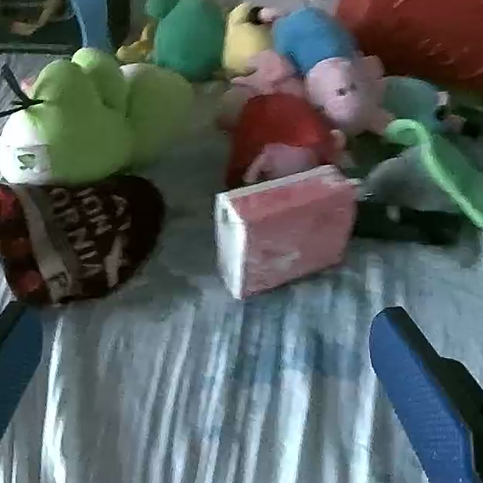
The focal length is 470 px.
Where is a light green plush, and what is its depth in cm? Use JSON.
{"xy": [81, 116], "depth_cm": 37.5}
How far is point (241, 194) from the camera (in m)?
0.377
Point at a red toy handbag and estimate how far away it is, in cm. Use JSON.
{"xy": [428, 20], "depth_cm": 58.4}
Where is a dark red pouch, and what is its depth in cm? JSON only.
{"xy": [58, 235], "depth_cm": 35.7}
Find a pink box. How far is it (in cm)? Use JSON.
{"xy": [283, 235], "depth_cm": 37.4}
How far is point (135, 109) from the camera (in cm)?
42.5
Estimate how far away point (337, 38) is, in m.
0.514
